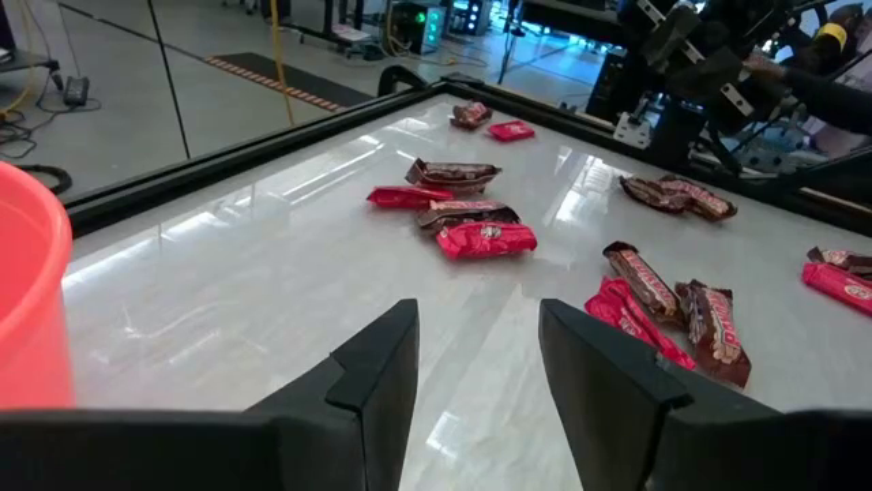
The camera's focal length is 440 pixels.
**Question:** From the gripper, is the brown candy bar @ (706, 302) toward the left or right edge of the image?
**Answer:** right

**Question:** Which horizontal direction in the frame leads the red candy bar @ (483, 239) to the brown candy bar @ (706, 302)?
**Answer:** right

